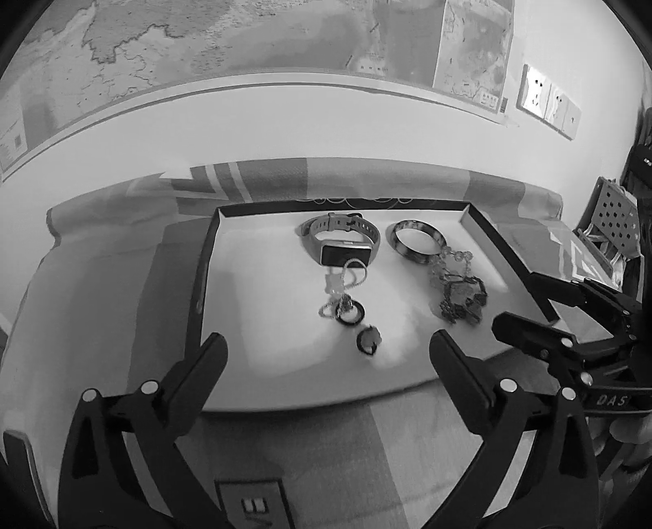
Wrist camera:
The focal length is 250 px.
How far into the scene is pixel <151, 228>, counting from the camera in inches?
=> Its depth is about 9.7 inches.
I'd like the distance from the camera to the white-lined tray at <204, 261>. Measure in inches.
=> That's 7.0 inches.
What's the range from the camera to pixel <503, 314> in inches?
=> The camera is 4.5 inches from pixel <503, 314>.
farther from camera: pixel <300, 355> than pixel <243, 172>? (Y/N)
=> N.
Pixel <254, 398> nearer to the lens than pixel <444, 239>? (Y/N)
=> Y.
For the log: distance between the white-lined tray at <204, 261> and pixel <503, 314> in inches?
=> ~8.1 inches
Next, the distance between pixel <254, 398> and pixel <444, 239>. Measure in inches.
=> Close to 9.2 inches.
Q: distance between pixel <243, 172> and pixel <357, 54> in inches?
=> Roughly 7.7 inches in a straight line.
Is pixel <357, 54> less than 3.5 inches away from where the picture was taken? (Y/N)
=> N.
